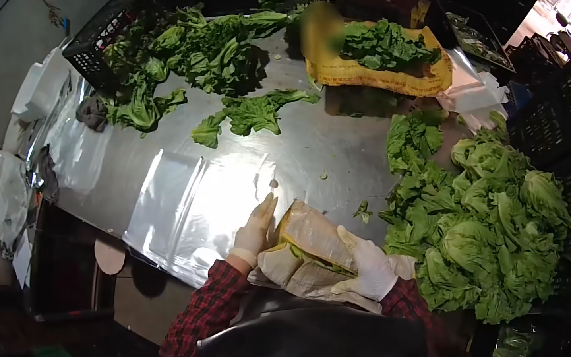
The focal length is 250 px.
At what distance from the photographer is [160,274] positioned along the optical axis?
1330mm

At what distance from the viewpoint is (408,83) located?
0.646 m

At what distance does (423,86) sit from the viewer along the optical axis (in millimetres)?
646

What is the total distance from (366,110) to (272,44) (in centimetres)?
49.5

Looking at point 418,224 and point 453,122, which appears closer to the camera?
point 418,224

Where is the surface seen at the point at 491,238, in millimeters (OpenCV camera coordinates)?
(525, 148, 447)

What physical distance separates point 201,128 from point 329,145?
0.428m

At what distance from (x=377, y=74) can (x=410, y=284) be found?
58.6 centimetres

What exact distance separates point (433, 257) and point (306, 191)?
39.7cm

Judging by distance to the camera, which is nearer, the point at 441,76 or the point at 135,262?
the point at 441,76

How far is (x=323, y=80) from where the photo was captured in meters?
0.676

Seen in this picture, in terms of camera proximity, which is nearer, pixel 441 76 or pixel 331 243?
pixel 331 243

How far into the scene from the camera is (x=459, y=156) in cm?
63.2

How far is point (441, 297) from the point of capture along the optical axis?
1.614 ft

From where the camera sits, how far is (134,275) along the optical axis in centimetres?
139.7

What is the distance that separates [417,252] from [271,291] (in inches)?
15.76

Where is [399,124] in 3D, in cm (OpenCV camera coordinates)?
(36.0, -17.9, 71.0)

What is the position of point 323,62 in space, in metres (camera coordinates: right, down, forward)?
(0.111, -0.366, 0.698)

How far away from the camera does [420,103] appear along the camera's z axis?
75.7 cm

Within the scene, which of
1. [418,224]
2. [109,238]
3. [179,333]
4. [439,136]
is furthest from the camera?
[109,238]

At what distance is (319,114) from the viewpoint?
2.540 feet

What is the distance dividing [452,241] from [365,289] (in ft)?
0.888

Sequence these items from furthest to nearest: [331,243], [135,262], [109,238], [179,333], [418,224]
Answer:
[135,262] > [109,238] > [418,224] > [331,243] > [179,333]
